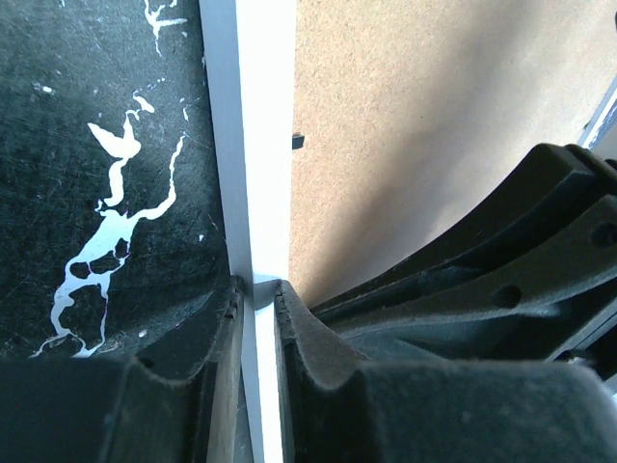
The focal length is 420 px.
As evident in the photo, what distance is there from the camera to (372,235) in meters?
0.19

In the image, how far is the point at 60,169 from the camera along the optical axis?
8.5 centimetres

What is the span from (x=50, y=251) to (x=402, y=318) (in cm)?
11.9

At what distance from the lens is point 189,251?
0.421ft

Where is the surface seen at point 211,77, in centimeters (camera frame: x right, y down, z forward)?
(-2.3, -3.7, 9.7)

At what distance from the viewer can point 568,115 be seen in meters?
0.29

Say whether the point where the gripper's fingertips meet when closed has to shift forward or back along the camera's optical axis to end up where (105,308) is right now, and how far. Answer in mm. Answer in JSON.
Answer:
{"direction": "back", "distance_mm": 31}

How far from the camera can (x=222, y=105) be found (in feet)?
0.33

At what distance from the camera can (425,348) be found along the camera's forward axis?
0.17 meters

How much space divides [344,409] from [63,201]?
0.08 m

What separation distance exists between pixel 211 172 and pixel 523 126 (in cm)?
19.8

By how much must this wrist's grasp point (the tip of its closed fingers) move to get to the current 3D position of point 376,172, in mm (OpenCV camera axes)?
(44, -42, 13)

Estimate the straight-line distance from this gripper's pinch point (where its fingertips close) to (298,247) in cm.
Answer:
2.1

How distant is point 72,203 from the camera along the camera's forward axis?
0.301 feet

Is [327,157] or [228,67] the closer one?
[228,67]

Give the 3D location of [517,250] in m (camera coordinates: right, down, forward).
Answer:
(0.079, 0.007, 0.168)

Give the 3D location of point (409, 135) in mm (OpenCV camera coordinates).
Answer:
(38, -36, 163)

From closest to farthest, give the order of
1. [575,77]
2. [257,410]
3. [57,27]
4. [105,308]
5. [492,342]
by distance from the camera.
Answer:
[57,27]
[105,308]
[492,342]
[257,410]
[575,77]

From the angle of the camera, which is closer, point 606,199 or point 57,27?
point 57,27

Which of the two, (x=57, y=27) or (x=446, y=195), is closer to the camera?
(x=57, y=27)

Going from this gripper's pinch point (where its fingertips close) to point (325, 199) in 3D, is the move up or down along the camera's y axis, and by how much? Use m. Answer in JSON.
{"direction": "up", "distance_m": 0.030}

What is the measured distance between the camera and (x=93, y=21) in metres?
0.07

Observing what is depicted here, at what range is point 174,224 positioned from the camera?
0.386ft

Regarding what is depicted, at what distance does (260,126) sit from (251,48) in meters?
0.02

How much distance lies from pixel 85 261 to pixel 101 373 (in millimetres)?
83

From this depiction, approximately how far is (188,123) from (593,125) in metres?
0.35

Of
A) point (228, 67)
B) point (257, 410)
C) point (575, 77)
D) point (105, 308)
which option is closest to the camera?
point (228, 67)
